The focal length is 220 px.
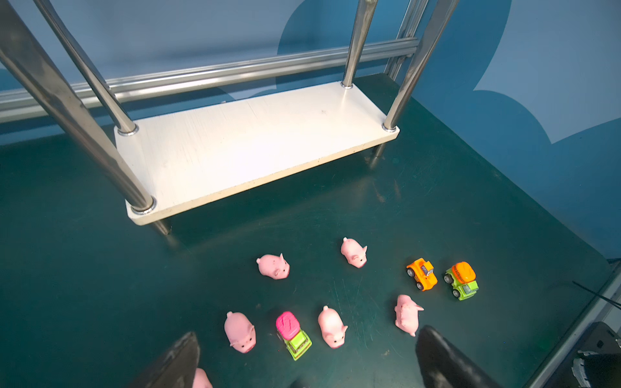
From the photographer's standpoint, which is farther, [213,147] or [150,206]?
[213,147]

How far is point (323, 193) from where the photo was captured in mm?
427

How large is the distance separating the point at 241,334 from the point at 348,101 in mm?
465

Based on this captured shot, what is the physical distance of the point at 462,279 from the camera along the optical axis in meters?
0.342

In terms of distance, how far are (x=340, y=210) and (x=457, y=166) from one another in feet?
1.101

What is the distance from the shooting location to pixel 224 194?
13.12 inches

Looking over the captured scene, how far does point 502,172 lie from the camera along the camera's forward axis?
0.565 m

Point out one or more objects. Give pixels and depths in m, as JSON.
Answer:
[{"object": "desk", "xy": [437, 201], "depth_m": 0.457}, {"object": "chrome legs", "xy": [358, 40], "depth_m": 0.428}]

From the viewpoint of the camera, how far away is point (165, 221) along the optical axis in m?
0.336

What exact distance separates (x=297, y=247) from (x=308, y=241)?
0.075 feet

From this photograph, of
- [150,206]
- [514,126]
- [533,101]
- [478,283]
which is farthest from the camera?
[514,126]

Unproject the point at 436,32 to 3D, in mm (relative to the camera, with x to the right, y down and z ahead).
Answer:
(183, -239, 306)

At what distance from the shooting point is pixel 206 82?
442mm

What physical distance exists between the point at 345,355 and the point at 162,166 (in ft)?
1.209

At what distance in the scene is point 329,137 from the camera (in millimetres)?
413

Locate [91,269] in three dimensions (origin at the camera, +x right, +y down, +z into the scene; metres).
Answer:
(-0.303, 0.072, 0.307)

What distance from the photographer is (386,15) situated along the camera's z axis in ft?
1.905

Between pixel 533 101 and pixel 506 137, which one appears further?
pixel 506 137
